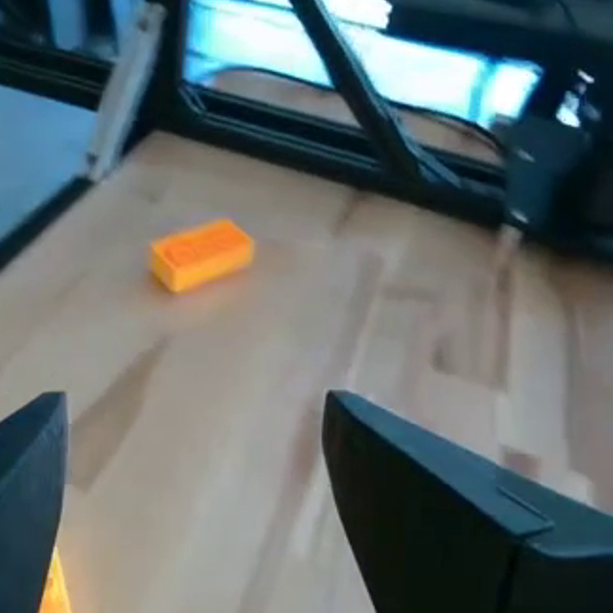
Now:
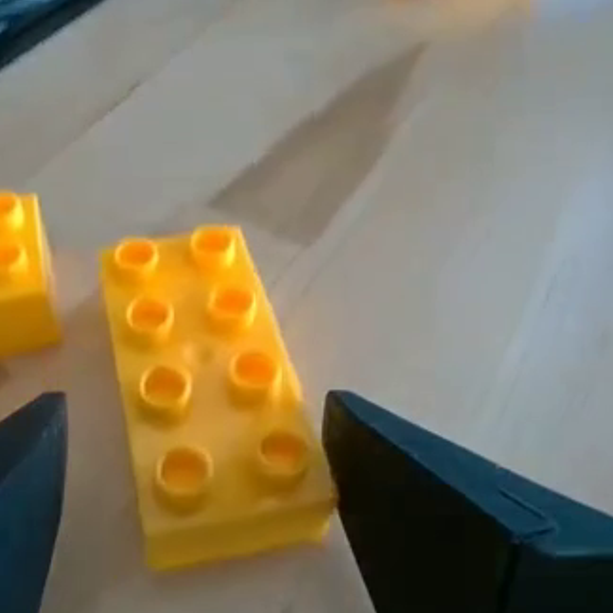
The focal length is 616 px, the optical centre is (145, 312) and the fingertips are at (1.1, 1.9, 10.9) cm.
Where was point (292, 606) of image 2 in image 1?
out of view
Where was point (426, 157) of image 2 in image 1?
[158, 427]
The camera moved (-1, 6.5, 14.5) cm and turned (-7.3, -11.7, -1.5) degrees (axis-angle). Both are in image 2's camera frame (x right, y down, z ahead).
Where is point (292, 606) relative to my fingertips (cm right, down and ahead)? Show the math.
Match in image 1: out of view, so can't triangulate
Depth ≈ 10.3 cm
Right of the camera = (x − centre x) × depth ÷ focal length = (292 − 145) × 10.3 ÷ 616 = 2.5 cm
Down from the camera = (y − centre y) × depth ÷ focal length = (606 − 312) × 10.3 ÷ 616 = 4.9 cm
Offset = (right, down, depth) − fingertips = (2.5, 4.9, 10.3) − (1.1, 1.9, 10.9) = (1.4, 3.0, -0.6) cm
Would closing now pinch that exact spot? no
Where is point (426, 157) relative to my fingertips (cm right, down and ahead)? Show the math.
Match in image 1: (158, 427)
Lens distortion: small
Without the rotation = (158, 427) rotated by (7.3, 11.7, 1.5) degrees = (283, 351)
Shift in y = 351 − 157 = 194 px
Pixels from centre = 351 − 312 = 39 px
Depth = (focal length × move down − pixels from centre × move ahead) ÷ shift = (616 × 6.5 − 39 × 14.5) ÷ 194 = (4004 − 565.5) ÷ 194 = 3438.5 ÷ 194 = 17.7 cm
Right of the camera = (x − centre x) × depth ÷ focal length = (426 − 145) × 17.7 ÷ 616 = 8.1 cm
Down from the camera = (y − centre y) × depth ÷ focal length = (157 − 312) × 17.7 ÷ 616 = -4.5 cm
Offset = (right, down, depth) − fingertips = (8.1, -4.5, 17.7) − (1.1, 1.9, 10.9) = (7.0, -6.4, 6.8) cm
Would closing now pinch that exact spot? no
